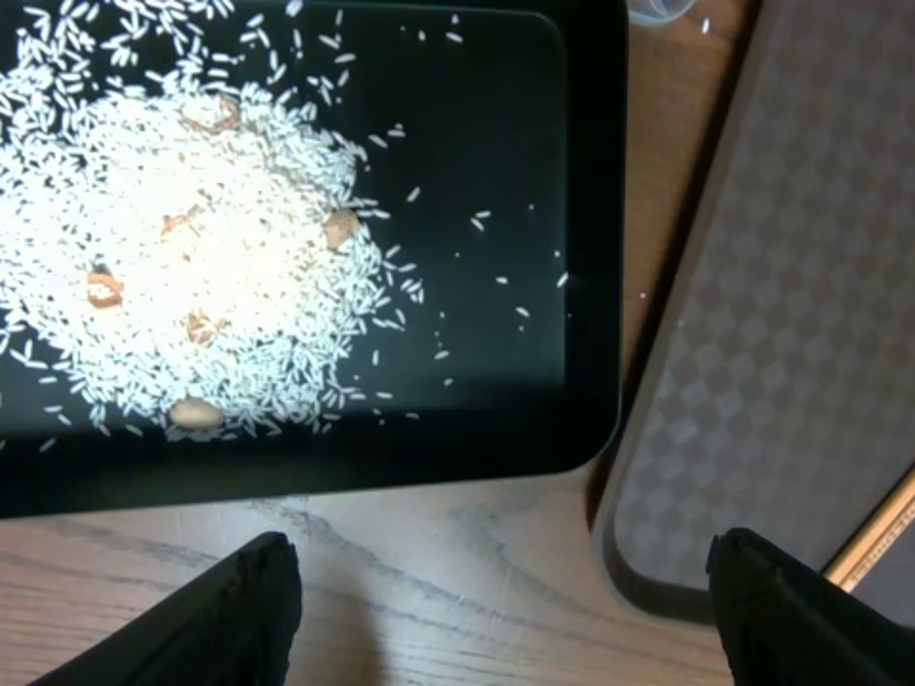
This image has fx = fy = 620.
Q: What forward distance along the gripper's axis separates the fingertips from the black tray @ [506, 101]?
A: 191mm
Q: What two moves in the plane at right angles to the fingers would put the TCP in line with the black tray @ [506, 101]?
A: right: 3mm and up: 51mm
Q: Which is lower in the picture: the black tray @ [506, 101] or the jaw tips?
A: the jaw tips
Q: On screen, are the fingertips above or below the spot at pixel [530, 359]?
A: below
